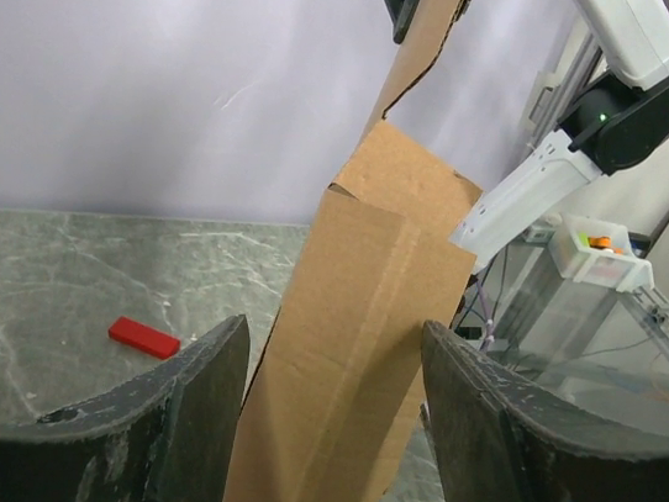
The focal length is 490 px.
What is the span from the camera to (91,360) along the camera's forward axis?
1.882 feet

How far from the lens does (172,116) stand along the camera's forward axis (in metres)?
0.752

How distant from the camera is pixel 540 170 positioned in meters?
0.556

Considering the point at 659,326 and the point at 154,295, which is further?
the point at 659,326

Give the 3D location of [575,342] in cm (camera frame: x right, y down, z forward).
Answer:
(44.0, 16.6, 86.7)

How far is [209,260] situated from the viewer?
2.465 ft

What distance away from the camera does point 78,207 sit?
82.3 centimetres

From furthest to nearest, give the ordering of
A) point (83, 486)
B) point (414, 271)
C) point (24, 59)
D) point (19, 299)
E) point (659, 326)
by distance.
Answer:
point (659, 326) > point (24, 59) > point (19, 299) > point (414, 271) > point (83, 486)

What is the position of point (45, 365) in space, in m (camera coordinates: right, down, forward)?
(-0.337, 0.133, 0.556)

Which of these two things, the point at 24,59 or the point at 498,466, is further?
the point at 24,59

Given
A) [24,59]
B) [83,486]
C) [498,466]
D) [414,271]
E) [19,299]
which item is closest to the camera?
[83,486]

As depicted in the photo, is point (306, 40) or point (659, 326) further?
point (659, 326)

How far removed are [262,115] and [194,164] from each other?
0.467ft

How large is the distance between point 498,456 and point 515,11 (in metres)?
0.823

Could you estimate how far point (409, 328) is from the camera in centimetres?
15.4

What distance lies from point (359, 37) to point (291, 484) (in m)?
0.698

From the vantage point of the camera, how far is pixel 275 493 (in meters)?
0.149

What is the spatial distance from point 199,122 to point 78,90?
17.3cm

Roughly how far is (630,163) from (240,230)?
575 millimetres

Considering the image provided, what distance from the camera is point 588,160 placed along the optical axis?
1.715 feet

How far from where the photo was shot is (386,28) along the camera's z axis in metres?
0.724

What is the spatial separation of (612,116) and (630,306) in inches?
18.06

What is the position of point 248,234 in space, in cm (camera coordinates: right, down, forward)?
(-14.5, -2.7, 82.1)
